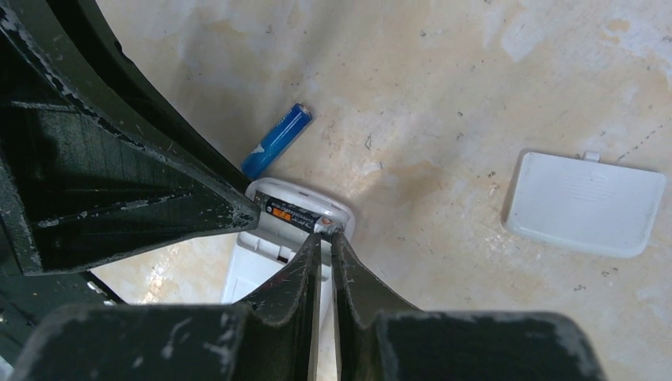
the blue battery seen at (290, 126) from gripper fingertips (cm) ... 5
